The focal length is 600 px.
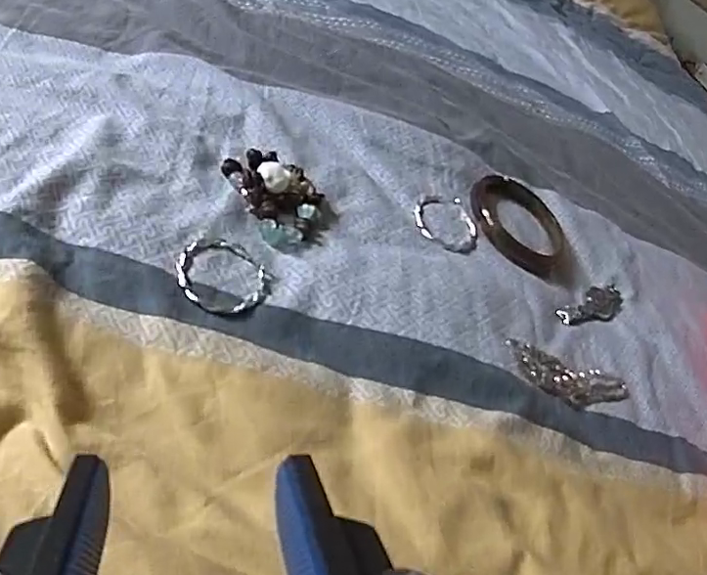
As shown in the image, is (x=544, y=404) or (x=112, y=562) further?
(x=544, y=404)

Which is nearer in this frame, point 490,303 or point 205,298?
point 205,298

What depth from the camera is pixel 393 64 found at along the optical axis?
0.481m

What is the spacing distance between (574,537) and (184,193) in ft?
0.802

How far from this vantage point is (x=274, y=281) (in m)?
0.269

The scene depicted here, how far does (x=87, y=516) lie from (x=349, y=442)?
0.468 feet

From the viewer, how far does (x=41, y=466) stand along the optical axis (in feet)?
0.558

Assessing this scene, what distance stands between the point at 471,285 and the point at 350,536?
0.241 meters

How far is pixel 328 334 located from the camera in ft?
0.853

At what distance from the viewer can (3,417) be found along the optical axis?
17.6cm

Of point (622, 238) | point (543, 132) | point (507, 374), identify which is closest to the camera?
point (507, 374)

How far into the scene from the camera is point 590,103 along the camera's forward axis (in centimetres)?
64.4

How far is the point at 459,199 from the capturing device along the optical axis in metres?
0.378

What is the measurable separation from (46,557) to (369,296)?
8.48 inches

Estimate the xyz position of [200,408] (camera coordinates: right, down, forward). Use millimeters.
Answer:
(-56, 45, 216)

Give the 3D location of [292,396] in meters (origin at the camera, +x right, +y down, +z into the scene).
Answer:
(-0.023, 0.043, 0.234)

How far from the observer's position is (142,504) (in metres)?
0.178

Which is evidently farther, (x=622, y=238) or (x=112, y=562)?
(x=622, y=238)

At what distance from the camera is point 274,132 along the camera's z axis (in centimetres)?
33.3

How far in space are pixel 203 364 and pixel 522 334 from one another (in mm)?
174

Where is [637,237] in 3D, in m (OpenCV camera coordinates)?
(0.237, -0.042, 0.456)

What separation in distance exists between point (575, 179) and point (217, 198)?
0.322 metres

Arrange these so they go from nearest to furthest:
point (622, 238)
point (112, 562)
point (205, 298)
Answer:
point (112, 562) < point (205, 298) < point (622, 238)
